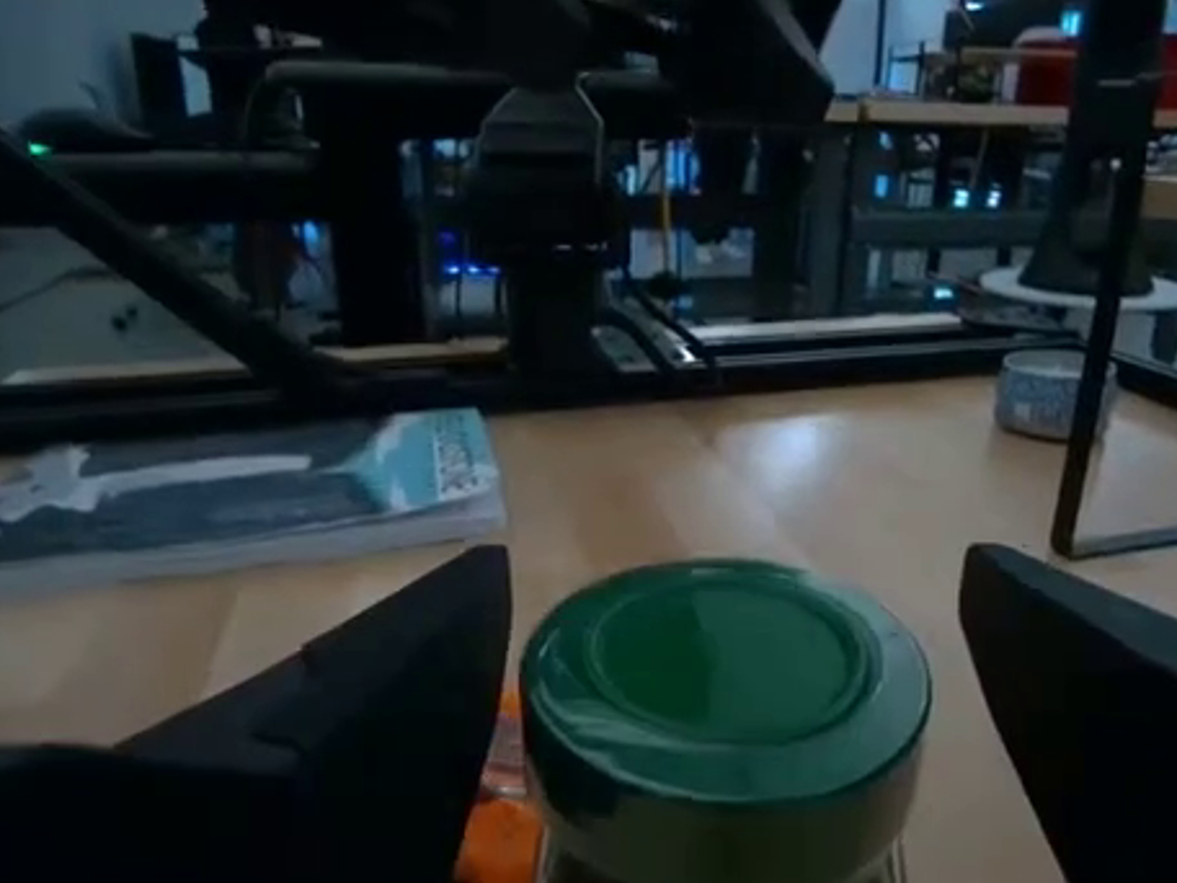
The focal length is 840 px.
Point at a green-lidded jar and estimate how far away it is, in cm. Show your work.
Location: (729, 680)
Opposite edges: (525, 729), (922, 729)
Size in pixels = 922 - 525 = 397 px
Real size ≈ 3.9 cm
Distance = focal length × real size / size in pixels = 840 × 3.9 / 397 = 8.3 cm
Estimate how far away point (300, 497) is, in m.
0.362
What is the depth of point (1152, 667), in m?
0.071
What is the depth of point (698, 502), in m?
0.384
